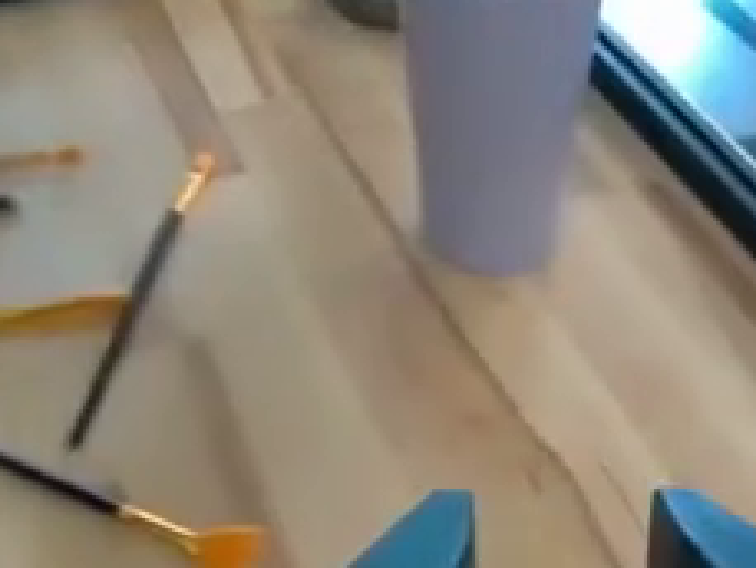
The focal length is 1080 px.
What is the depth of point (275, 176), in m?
0.496
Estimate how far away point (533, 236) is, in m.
0.444
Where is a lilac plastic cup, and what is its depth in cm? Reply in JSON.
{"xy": [500, 44], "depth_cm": 36.9}
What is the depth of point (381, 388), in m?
0.408
